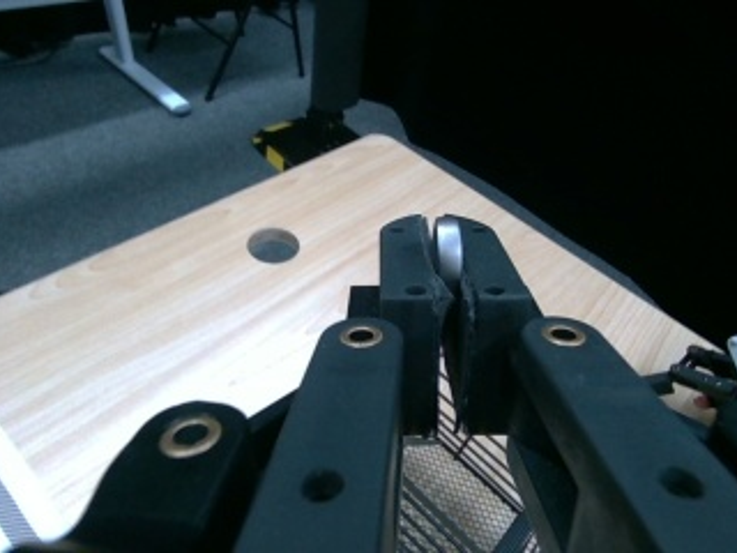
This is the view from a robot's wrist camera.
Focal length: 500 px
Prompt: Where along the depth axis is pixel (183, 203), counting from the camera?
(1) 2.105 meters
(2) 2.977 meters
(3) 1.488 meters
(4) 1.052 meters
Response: 3

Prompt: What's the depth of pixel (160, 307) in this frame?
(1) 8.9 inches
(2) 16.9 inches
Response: 2

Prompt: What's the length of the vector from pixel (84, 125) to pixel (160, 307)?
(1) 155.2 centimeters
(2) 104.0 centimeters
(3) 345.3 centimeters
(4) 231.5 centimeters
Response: 1

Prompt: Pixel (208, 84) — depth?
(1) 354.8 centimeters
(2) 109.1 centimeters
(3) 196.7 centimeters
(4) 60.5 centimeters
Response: 3

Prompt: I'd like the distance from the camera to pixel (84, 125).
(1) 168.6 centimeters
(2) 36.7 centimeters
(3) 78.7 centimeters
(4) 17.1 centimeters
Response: 1

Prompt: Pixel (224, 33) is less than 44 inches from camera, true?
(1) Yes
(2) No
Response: 2

